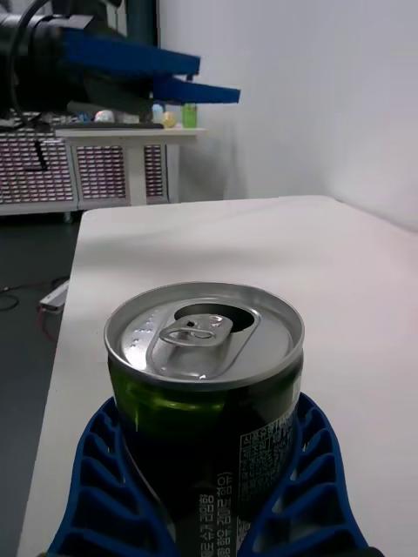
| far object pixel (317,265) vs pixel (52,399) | Pixel (317,265). |
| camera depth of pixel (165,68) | 0.248 m. |
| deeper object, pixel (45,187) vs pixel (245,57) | Pixel (45,187). |
